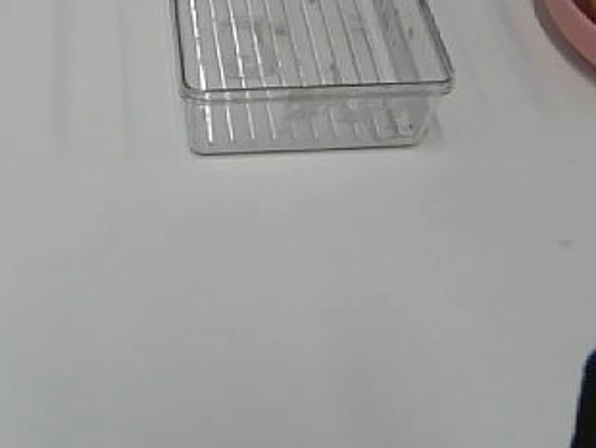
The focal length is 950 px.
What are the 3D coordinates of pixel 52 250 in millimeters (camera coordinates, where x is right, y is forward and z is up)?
(-113, 430, -13)

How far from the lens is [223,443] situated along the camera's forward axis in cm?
38.4

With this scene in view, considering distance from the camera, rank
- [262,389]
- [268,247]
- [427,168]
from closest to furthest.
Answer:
[262,389], [268,247], [427,168]

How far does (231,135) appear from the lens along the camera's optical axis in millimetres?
476

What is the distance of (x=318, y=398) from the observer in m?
0.401

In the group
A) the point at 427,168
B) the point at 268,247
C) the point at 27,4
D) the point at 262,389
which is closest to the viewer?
the point at 262,389

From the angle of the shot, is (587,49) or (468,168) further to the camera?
(587,49)

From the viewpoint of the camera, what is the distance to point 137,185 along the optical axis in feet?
1.508

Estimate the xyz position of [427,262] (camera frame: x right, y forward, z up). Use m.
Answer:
(0.060, 0.452, -0.018)

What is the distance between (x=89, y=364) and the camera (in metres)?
0.397

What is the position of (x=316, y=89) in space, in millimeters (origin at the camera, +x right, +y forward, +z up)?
(9, 453, 64)

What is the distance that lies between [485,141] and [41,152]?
8.99 inches

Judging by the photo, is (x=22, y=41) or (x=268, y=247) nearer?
(x=268, y=247)

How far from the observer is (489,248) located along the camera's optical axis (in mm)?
461

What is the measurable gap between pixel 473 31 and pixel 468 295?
185mm

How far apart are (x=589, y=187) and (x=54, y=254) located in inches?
10.42

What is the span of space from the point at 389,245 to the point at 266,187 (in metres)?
0.066

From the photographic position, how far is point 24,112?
1.575 ft

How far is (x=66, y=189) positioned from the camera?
45.3cm

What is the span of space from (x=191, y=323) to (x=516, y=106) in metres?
0.222

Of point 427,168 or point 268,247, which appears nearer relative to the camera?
point 268,247

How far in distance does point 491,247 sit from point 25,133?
23.6 centimetres

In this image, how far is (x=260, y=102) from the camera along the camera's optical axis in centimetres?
45.7
